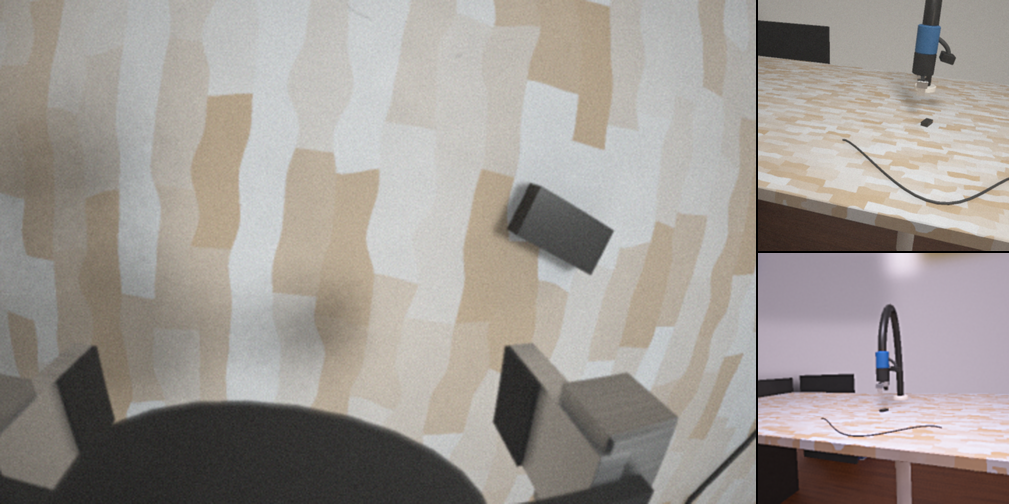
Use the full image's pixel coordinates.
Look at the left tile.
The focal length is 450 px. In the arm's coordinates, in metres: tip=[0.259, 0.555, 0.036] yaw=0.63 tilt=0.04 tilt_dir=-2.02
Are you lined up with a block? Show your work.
Block: at (560, 228)
Spot straight below the gripper: (315, 291)
Error right in the image ≈ 0.096 m
Error up in the image ≈ 0.029 m
Image right, in the arm's axes = (cos(yaw), sin(yaw)) = (cos(0.63), sin(0.63)) = (0.808, 0.589)
Image up, in the arm's axes = (-sin(yaw), cos(yaw)) = (-0.589, 0.808)
Move = error right × image right + error up × image up = 0.096 × (0.808, 0.589) + 0.029 × (-0.589, 0.808) = (0.060, 0.080) m
Goal = tip + move = (0.259, 0.555) + (0.060, 0.080) = (0.319, 0.635) m
Length of the move = √(0.060² + 0.080²) = 0.100 m
Lined up (within 0.02 m)? 0.100 ≥ 0.02, so no
